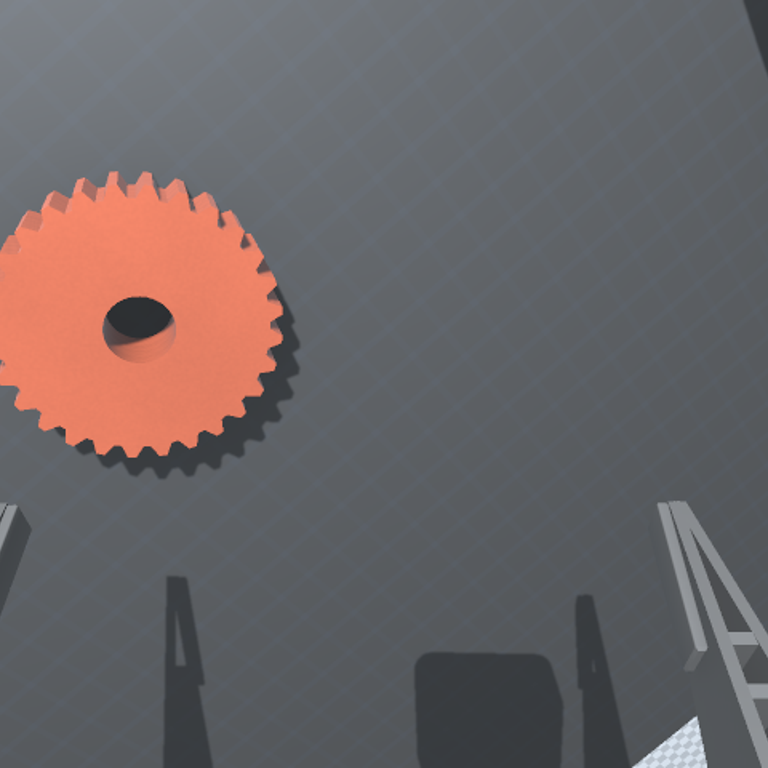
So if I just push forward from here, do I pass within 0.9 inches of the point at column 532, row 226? No
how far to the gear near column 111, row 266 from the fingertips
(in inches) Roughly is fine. ~3 inches
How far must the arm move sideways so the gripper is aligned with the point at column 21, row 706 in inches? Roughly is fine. Left by 3 inches
